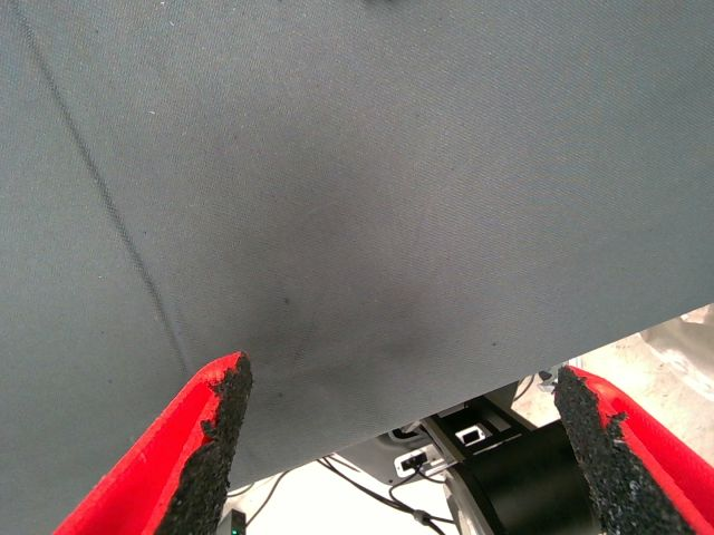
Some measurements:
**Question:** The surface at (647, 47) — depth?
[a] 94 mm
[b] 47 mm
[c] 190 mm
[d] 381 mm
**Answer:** [c] 190 mm

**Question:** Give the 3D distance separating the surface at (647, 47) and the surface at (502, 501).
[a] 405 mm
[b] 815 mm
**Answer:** [a] 405 mm

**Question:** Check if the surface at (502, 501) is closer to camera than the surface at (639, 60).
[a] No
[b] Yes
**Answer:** [a] No

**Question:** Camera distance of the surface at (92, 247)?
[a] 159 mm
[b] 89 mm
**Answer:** [a] 159 mm

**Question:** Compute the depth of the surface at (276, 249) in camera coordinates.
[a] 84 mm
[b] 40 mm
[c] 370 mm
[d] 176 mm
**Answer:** [d] 176 mm

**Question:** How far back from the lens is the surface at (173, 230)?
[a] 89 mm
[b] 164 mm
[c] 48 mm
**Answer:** [b] 164 mm

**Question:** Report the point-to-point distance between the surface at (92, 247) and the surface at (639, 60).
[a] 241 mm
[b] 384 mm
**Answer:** [a] 241 mm

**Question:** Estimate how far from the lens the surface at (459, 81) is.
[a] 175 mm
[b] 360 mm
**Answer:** [a] 175 mm

